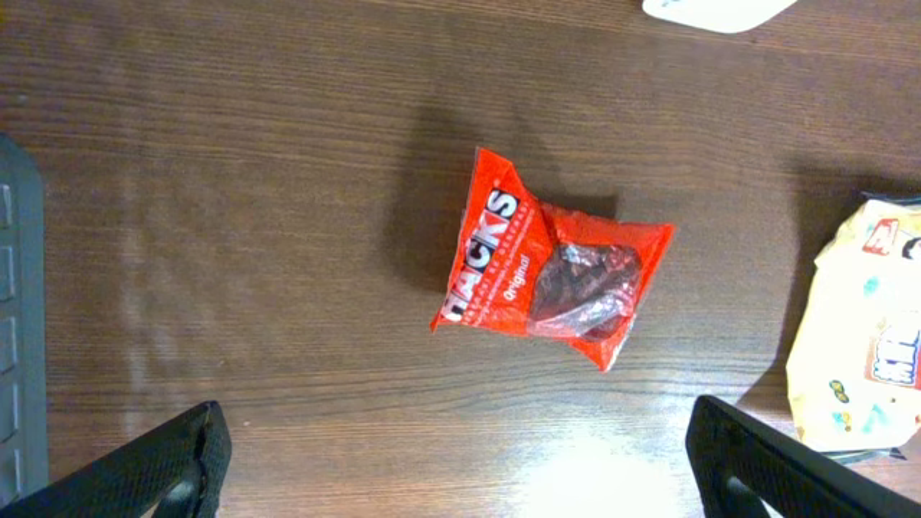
claw tip to the bag at pixel [554, 265] distance:
22.0 cm
